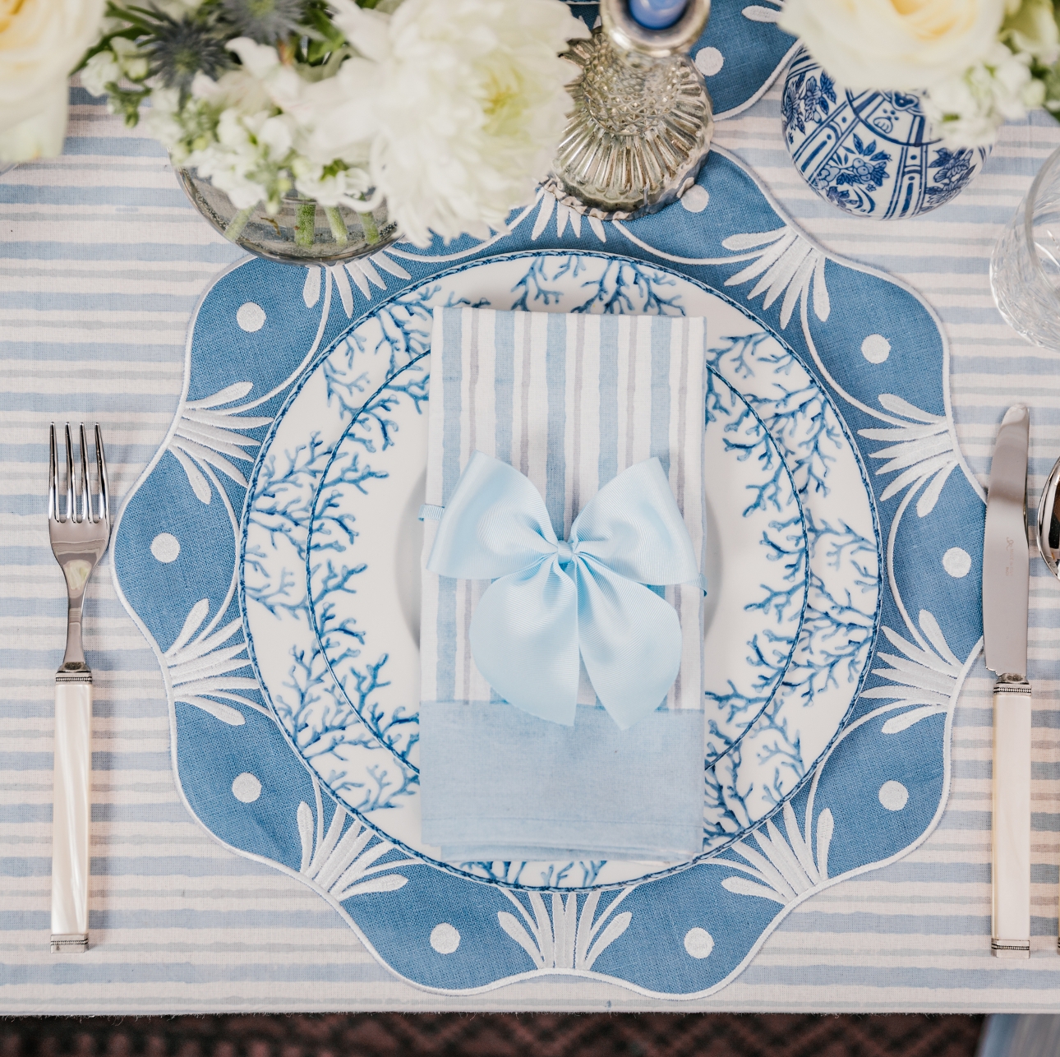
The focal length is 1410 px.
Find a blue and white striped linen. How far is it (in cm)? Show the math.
Position in the image: (569, 457)
Edges: (555, 856), (564, 317)
Apparent span = sqrt((564 - 555)^2 + (856 - 317)^2) = 539 px
True span ≈ 22.4 cm
Depth = focal length * true span / apparent span = 1410 * 22.4 / 539 = 58.6 cm
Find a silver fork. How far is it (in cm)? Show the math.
Position in the image: (73, 691)
Edges: (69, 950), (81, 428)
Apparent span = sqrt((81 - 69)^2 + (950 - 428)^2) = 522 px
True span ≈ 22.5 cm
Depth = focal length * true span / apparent span = 1410 * 22.5 / 522 = 60.8 cm
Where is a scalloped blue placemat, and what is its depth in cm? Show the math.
Position in the image: (673, 907)
Edges: (164, 666), (979, 551)
Apparent span = sqrt((979 - 164)^2 + (666 - 551)^2) = 823 px
True span ≈ 36.1 cm
Depth = focal length * true span / apparent span = 1410 * 36.1 / 823 = 61.8 cm
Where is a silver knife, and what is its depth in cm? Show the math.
Position in the image: (1008, 684)
Edges: (1008, 413), (1012, 955)
Apparent span = sqrt((1012 - 1008)^2 + (955 - 413)^2) = 542 px
True span ≈ 23.8 cm
Depth = focal length * true span / apparent span = 1410 * 23.8 / 542 = 61.9 cm
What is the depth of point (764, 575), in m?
0.605
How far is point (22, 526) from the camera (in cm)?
61.8
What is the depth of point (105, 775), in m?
0.614
